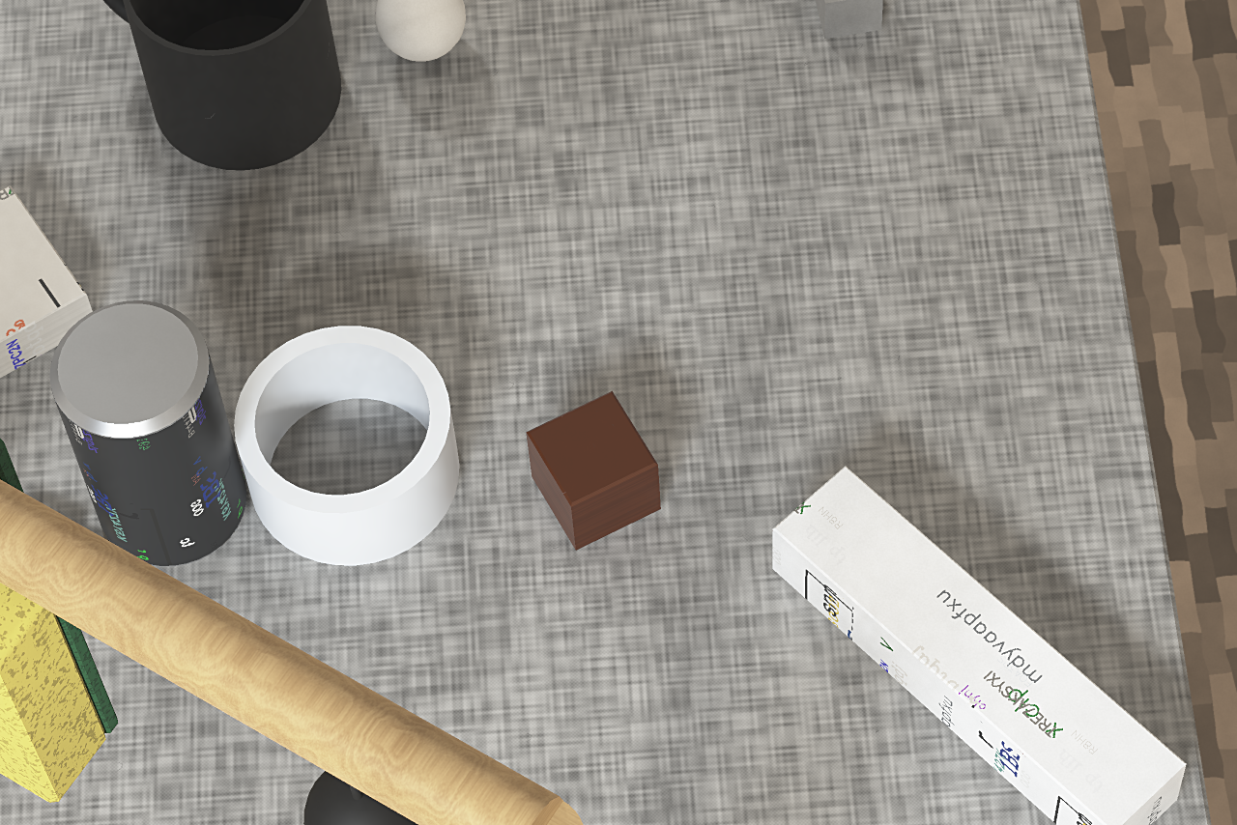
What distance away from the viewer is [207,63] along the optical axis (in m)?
1.503

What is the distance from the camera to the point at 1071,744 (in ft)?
4.496

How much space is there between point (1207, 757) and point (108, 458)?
3.842 feet

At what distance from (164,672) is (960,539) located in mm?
542

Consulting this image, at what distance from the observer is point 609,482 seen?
4.711 ft

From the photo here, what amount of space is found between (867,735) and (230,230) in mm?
388

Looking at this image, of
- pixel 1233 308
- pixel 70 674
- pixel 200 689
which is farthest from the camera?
pixel 1233 308

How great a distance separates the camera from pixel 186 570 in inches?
57.90

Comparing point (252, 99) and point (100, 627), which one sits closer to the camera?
point (100, 627)

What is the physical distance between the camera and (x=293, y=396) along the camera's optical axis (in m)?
1.489

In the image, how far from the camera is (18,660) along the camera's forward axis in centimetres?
103.7

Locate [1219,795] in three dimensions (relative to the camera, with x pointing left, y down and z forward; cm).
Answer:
(-41.8, 26.7, 233.8)

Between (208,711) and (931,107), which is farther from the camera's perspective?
(931,107)

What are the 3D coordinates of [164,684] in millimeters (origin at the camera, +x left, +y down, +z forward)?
(195, 117, 1443)

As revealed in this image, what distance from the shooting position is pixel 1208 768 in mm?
2349

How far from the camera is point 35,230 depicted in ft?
5.024

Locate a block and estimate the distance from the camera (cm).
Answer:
[593, 469], 143.9 cm

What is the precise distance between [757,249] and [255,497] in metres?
0.261
